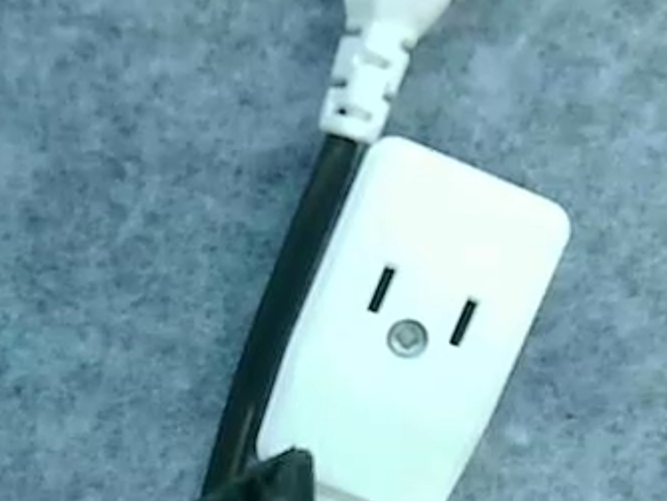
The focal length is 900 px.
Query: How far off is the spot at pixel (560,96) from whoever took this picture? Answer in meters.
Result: Estimated at 0.137 m.
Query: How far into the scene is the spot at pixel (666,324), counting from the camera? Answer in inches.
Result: About 5.4 in.
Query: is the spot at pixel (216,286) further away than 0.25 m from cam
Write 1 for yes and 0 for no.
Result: 0
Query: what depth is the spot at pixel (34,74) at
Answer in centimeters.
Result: Close to 14.0 cm.
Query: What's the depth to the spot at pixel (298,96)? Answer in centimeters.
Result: It's roughly 13.9 cm from the lens.
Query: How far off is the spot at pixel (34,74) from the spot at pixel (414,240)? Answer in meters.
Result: ~0.064 m
